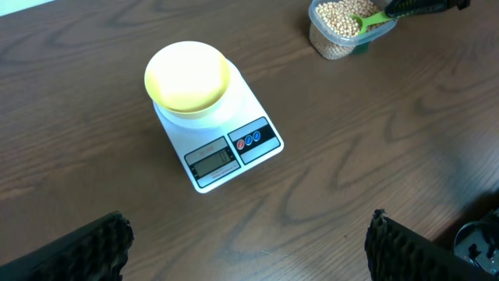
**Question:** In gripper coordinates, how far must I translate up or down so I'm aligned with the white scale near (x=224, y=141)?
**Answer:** down: 9.8 centimetres

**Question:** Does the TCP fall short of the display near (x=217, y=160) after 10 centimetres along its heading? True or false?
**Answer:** true

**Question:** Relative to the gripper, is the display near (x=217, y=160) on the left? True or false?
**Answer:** true

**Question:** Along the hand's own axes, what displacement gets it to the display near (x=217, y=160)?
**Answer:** left: 5.1 centimetres; down: 11.9 centimetres; forward: 25.3 centimetres

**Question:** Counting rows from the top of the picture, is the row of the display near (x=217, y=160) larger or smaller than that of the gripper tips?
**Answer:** smaller

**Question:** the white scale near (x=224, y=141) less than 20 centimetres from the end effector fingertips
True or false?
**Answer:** false

